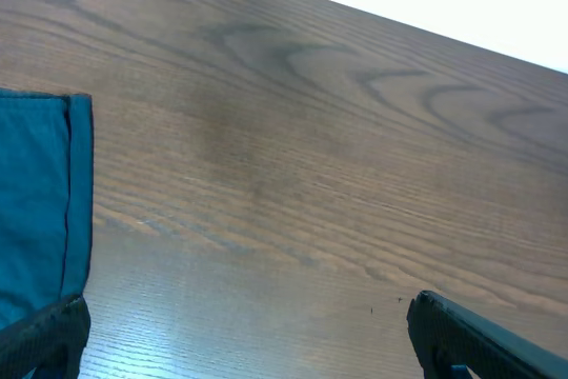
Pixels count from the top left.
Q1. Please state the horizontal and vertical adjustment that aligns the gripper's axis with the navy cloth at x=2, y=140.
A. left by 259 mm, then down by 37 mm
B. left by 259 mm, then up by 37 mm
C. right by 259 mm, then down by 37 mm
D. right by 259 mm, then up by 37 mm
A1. A

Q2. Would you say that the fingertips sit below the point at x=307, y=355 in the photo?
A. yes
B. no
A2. B

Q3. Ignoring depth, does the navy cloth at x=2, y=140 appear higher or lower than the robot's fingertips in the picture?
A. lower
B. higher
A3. B

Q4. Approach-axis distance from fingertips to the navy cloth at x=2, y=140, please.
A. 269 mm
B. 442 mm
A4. A

